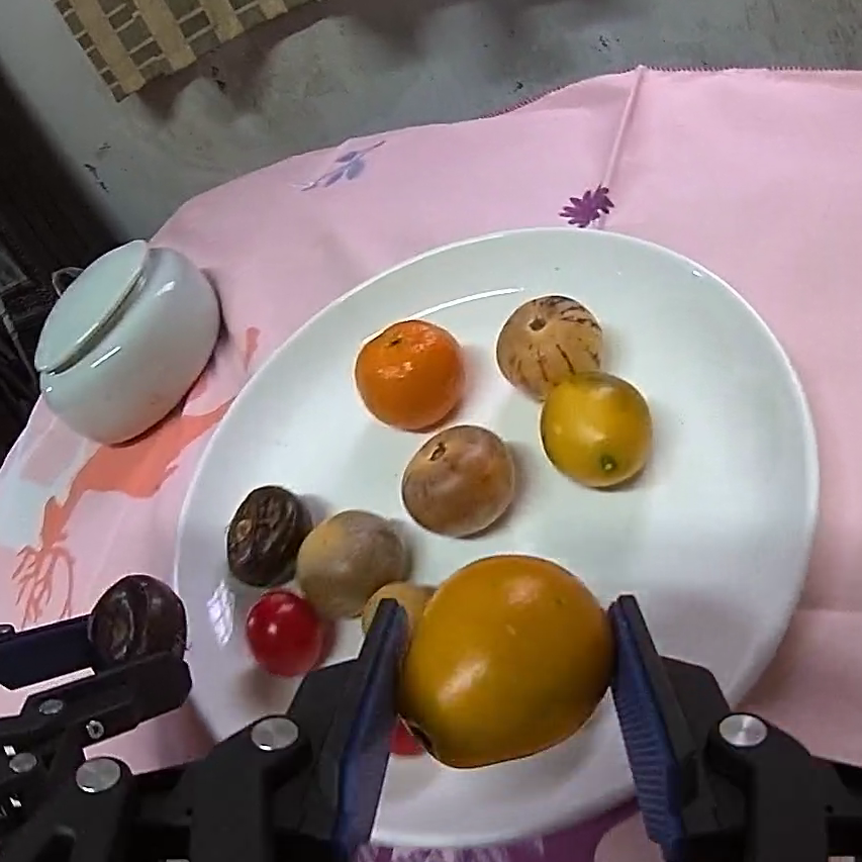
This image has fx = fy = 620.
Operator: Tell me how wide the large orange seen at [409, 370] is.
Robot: 1.8 in
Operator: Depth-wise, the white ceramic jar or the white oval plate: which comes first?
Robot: the white oval plate
